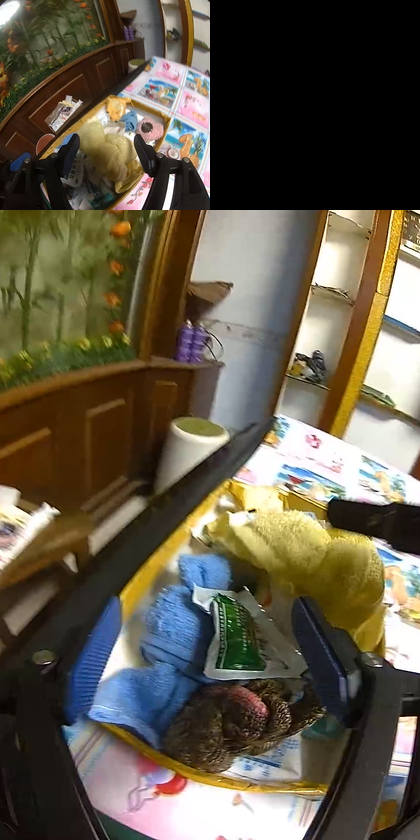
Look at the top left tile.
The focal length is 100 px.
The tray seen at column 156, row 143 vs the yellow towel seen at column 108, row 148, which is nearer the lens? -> yellow towel
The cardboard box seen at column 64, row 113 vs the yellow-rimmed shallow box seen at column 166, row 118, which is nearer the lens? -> yellow-rimmed shallow box
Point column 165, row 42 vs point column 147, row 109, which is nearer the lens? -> point column 147, row 109
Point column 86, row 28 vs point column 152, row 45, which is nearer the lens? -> point column 86, row 28
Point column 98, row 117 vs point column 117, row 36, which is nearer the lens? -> point column 98, row 117
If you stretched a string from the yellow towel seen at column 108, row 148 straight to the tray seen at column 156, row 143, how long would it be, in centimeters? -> 11.2
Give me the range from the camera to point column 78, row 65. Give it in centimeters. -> 88.0
